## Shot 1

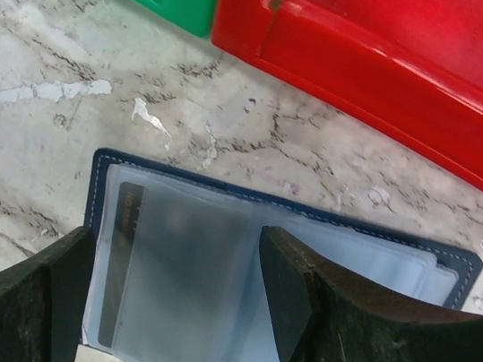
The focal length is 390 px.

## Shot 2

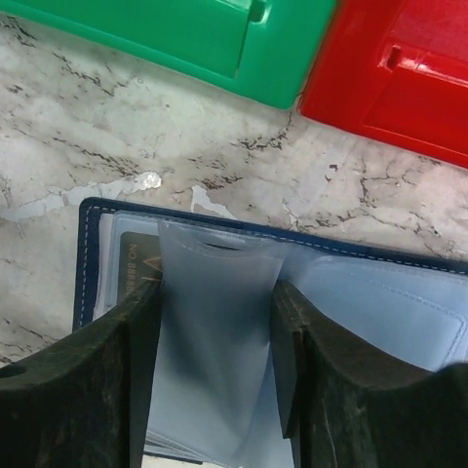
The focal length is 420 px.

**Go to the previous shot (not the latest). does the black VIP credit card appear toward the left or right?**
left

